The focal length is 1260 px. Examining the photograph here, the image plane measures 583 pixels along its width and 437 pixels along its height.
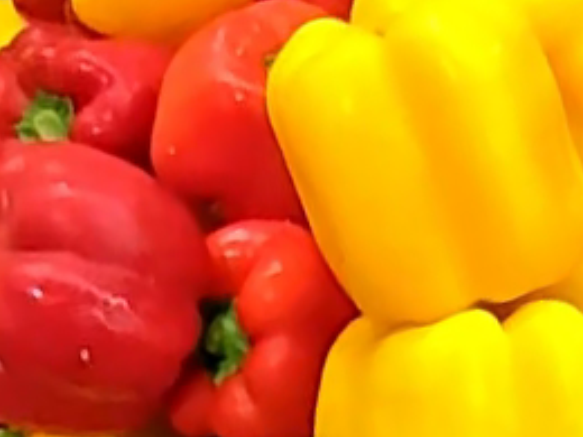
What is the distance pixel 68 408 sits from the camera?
0.410 m

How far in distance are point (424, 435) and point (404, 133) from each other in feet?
0.287

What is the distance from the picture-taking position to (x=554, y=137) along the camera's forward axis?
1.313 feet

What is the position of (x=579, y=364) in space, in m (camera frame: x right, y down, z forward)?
(0.084, 0.043, 0.376)

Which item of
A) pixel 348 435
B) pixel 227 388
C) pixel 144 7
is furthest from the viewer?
pixel 144 7

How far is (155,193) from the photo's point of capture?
16.01 inches

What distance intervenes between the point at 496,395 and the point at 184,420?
4.69 inches

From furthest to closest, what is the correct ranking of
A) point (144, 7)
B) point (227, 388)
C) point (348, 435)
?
point (144, 7) → point (227, 388) → point (348, 435)

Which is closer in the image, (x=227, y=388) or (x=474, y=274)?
(x=474, y=274)

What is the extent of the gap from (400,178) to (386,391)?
0.062 meters

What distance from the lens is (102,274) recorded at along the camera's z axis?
0.391 meters

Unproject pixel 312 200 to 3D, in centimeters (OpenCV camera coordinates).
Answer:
(0.6, -0.5, 38.5)

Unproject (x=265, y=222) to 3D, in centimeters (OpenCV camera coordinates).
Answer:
(-0.9, 0.2, 43.8)

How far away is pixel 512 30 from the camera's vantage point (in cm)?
39.4

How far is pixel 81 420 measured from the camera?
1.361 feet

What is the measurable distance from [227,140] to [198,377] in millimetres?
83

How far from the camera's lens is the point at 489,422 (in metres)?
0.365

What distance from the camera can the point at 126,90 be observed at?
1.576 ft

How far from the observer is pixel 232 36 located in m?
0.461

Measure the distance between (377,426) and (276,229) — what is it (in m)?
0.093

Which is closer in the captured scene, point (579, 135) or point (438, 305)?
point (438, 305)

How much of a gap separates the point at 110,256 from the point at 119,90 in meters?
0.103
